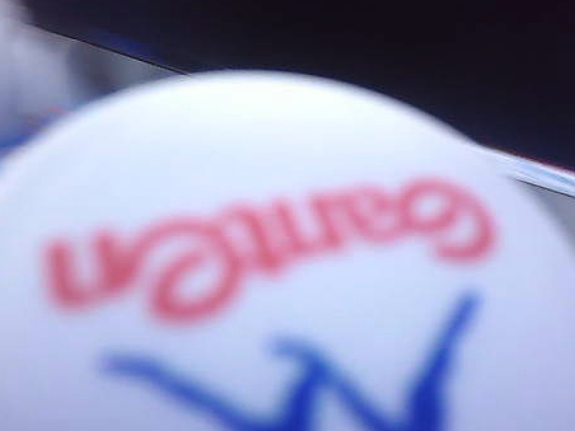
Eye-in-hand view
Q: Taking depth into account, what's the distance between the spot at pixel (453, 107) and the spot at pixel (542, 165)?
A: 6 centimetres
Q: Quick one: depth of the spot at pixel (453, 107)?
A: 34 centimetres
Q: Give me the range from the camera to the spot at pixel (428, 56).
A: 33 centimetres
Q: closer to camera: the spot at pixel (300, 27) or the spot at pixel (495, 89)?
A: The spot at pixel (495, 89)
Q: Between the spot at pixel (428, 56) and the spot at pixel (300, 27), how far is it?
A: 9 centimetres
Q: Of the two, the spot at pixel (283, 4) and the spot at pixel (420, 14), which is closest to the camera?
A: The spot at pixel (420, 14)
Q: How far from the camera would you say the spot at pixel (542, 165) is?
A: 33 centimetres
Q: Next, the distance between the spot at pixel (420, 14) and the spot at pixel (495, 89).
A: 6 centimetres
